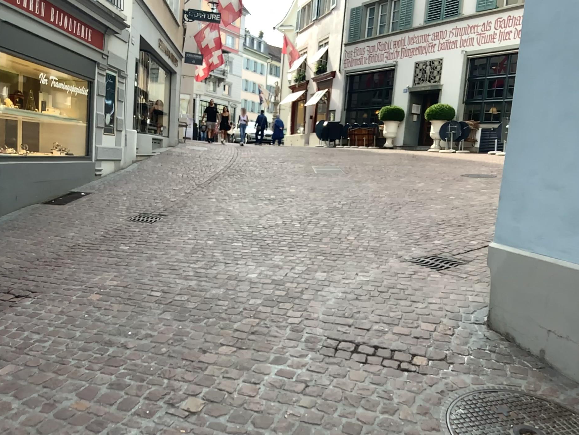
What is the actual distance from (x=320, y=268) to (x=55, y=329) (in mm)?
2145

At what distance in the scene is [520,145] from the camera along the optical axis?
9.84ft

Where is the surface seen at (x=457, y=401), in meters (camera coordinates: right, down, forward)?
(0.81, 0.88, 2.38)

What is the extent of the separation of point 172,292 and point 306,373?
1556 millimetres

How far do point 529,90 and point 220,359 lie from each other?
238cm

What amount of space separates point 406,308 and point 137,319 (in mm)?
1835

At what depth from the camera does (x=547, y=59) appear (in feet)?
9.31

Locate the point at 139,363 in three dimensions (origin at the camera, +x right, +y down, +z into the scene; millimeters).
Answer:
(-813, 793, 2673)

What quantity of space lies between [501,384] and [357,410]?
0.81m

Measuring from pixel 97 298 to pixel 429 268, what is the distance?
277 centimetres

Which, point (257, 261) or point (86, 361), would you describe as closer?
point (86, 361)

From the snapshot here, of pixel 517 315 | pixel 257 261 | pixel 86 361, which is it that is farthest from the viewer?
pixel 257 261

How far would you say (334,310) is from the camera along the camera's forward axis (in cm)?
340

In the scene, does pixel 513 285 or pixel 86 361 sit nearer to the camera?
pixel 86 361

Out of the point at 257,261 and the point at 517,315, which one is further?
the point at 257,261

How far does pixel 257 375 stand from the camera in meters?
2.56

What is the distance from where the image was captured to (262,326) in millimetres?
3129

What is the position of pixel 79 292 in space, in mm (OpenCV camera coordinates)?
(-1615, 572, 3786)

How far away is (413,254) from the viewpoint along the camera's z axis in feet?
15.8

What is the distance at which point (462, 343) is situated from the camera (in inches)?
116

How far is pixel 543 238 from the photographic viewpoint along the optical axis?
2.86 m

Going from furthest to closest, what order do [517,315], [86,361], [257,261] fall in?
[257,261], [517,315], [86,361]

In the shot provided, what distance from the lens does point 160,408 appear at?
89.4 inches
